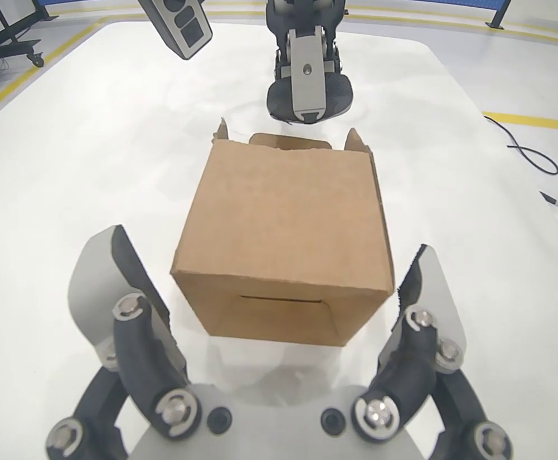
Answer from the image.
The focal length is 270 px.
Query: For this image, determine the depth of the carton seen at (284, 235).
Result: The camera sees the carton seen at (284, 235) at a depth of 10 centimetres.
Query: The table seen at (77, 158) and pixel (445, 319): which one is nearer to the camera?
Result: Checking the table seen at (77, 158) against pixel (445, 319), the one with less depth is pixel (445, 319).
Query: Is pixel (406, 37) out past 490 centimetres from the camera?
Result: nope
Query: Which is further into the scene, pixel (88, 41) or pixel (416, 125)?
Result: Out of pixel (88, 41) and pixel (416, 125), the one further from the camera is pixel (88, 41).
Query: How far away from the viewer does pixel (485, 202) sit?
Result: The camera sees pixel (485, 202) at a depth of 23 centimetres.
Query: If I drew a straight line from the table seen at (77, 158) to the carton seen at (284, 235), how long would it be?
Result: The estimated distance from the carton seen at (284, 235) to the table seen at (77, 158) is 25 centimetres.
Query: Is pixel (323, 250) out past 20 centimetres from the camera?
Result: nope
